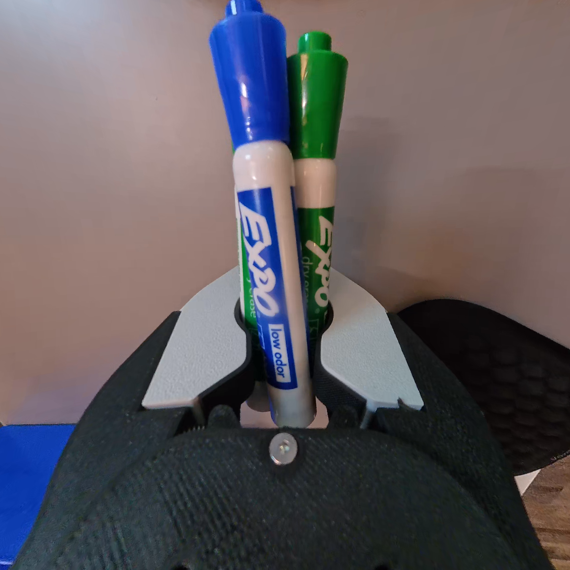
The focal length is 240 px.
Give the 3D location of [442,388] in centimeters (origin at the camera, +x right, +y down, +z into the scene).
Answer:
(4.4, 2.9, 6.6)

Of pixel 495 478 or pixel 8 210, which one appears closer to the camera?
pixel 495 478

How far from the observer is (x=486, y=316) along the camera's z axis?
150mm

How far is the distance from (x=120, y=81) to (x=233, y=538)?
18.3cm

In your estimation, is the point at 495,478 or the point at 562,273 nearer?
the point at 495,478

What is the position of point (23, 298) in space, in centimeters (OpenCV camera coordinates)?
(-20.7, 1.1, 18.9)

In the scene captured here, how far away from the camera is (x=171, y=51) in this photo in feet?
0.376

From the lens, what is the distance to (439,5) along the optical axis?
0.100 m

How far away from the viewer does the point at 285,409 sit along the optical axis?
85 millimetres

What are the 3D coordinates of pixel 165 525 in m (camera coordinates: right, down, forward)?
(-0.020, 0.040, 0.040)

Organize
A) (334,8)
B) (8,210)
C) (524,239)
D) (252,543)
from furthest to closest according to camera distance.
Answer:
(8,210) → (524,239) → (334,8) → (252,543)

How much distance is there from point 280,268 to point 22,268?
0.727 feet

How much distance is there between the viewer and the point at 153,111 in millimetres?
126

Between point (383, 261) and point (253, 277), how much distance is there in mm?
107

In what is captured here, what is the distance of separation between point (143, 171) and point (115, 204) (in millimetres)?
31

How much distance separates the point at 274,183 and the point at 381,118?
0.095 meters

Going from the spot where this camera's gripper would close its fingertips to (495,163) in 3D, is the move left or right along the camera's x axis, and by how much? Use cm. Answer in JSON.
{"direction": "right", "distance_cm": 10.8}

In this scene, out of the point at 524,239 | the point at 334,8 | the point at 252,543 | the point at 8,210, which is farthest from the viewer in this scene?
the point at 8,210

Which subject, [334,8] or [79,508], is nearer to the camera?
[79,508]

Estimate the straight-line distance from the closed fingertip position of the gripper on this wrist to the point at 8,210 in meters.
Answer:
0.187

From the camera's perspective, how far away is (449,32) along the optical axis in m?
0.103

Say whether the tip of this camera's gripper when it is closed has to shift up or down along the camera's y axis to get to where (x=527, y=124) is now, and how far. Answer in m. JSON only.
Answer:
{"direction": "up", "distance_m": 0.068}

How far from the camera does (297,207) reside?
6.8 centimetres

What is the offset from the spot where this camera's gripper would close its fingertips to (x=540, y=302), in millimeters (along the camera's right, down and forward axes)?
(163, 20, 8)

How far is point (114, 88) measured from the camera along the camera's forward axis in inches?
4.85

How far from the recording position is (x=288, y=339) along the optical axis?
7.6 centimetres
